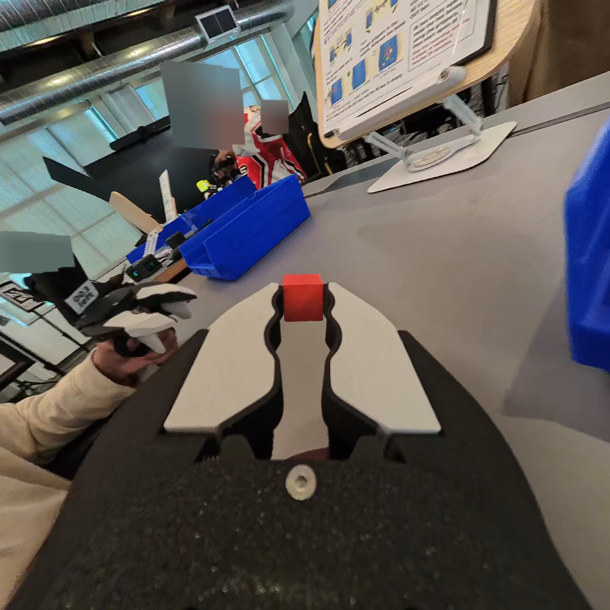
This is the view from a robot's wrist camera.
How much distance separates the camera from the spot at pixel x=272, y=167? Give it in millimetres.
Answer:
~1413 mm
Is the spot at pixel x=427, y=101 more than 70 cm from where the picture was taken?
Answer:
No
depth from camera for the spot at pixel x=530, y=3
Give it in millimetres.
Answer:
~261 mm
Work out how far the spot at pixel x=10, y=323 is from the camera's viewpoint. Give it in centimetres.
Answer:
~374.6 cm
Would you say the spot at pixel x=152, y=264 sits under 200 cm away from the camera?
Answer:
Yes
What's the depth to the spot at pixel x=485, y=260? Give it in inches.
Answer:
~9.1 in
